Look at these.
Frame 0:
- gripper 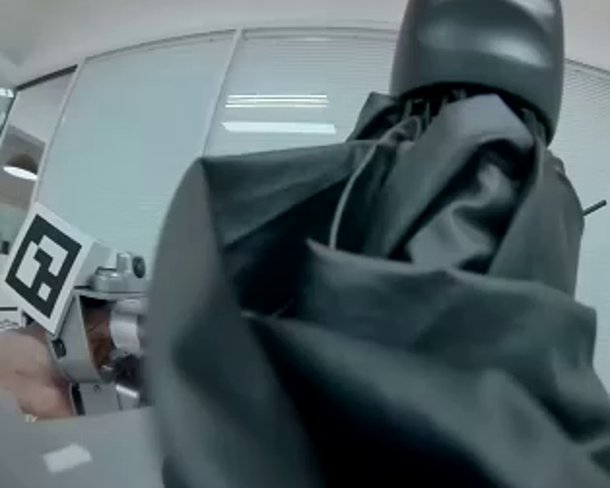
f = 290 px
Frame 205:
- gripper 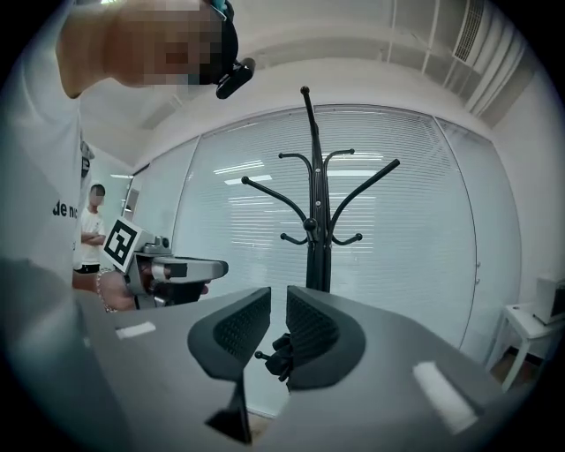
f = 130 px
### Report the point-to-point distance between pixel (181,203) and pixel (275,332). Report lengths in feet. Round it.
About 4 feet

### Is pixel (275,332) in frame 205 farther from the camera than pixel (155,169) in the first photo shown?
No

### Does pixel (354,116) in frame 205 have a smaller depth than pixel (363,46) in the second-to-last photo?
Yes

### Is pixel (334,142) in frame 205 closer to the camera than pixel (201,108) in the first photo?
Yes

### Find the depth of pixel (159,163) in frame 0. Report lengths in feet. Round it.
About 5 feet

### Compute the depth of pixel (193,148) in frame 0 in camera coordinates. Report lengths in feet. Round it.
About 4 feet

